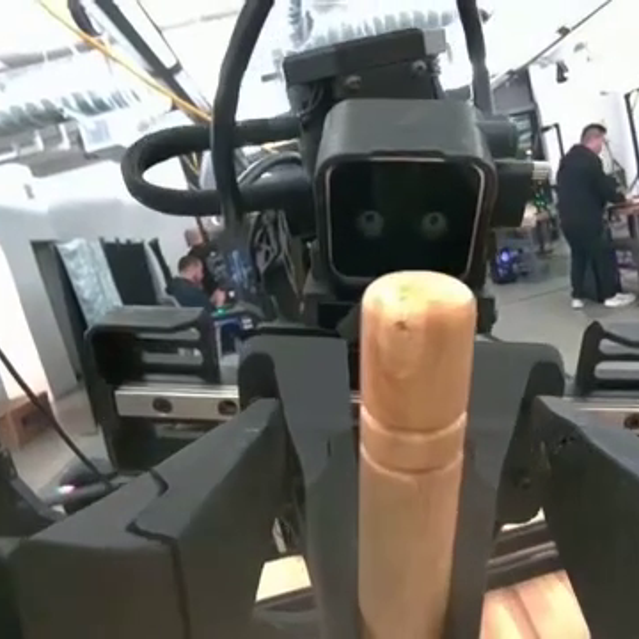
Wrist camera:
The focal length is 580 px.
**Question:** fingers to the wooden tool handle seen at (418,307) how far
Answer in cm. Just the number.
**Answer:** 3.7

